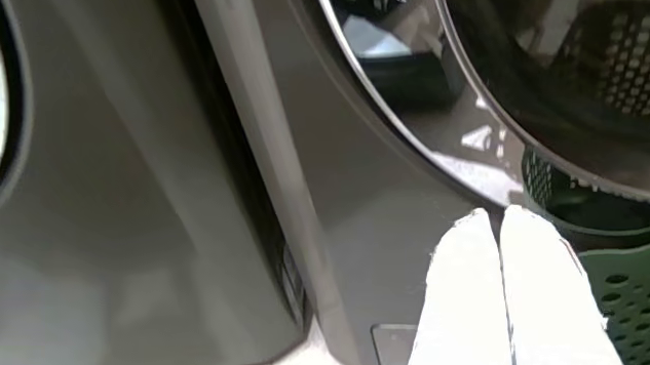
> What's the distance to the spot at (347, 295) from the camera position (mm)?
around 593mm
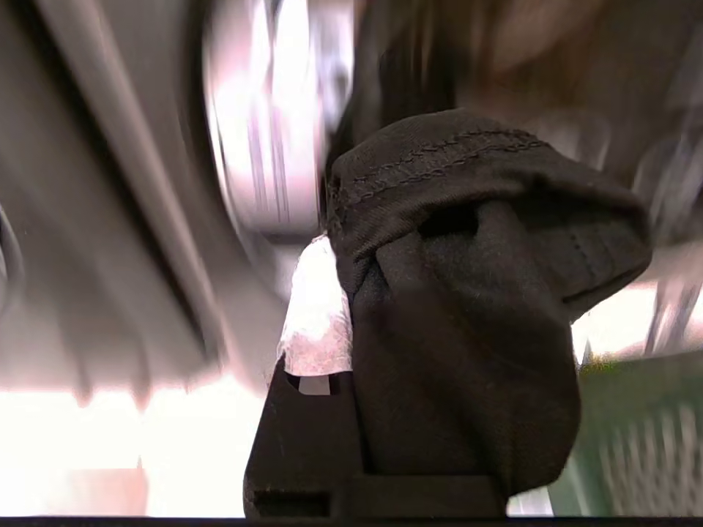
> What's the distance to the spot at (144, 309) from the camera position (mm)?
around 523mm
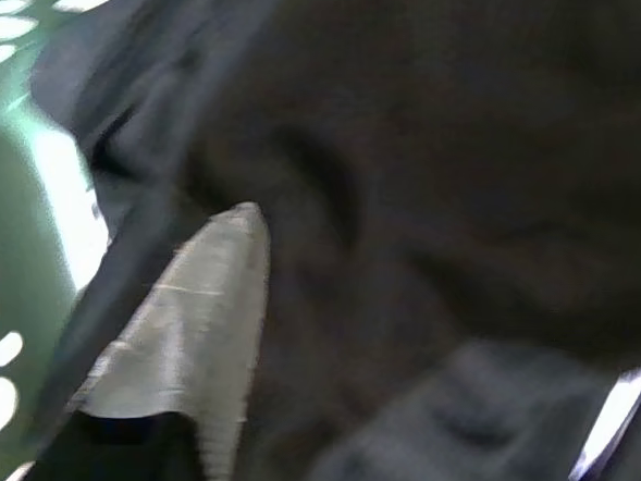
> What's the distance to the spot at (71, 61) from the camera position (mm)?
around 236mm
